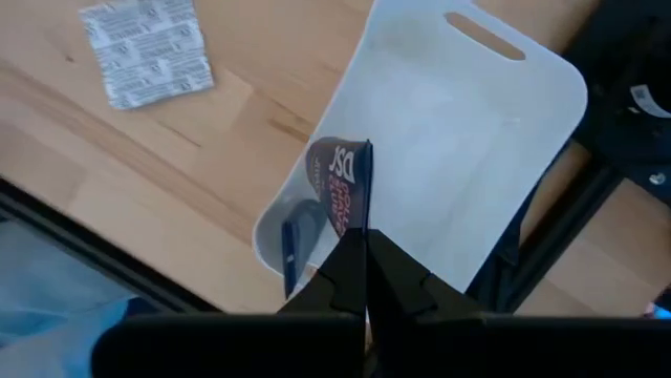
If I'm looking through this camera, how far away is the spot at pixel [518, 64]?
0.219 m
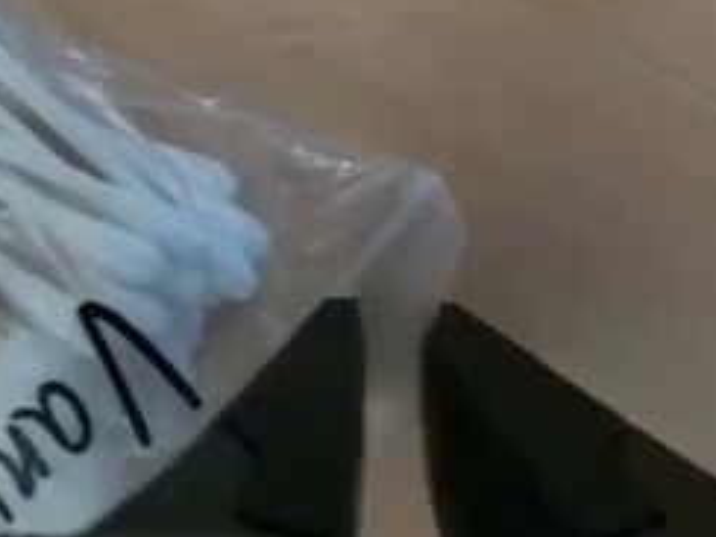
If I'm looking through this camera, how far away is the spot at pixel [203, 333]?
0.106 m
